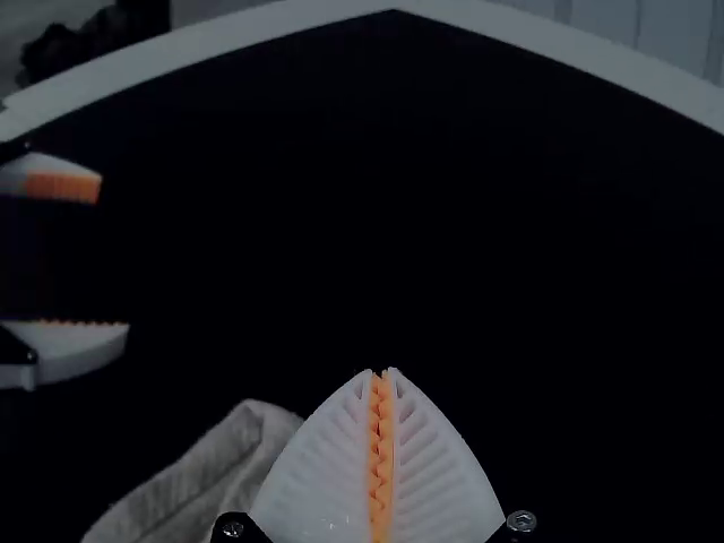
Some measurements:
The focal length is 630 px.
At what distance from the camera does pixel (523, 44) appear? Approximately 77.8 centimeters.
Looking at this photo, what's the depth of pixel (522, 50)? Approximately 73.0 centimeters.
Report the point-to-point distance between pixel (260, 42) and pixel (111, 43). Approximately 105.6 centimeters.
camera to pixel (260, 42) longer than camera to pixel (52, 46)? No.
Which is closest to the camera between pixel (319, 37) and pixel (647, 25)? Pixel (319, 37).
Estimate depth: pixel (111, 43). Approximately 149.0 centimeters.
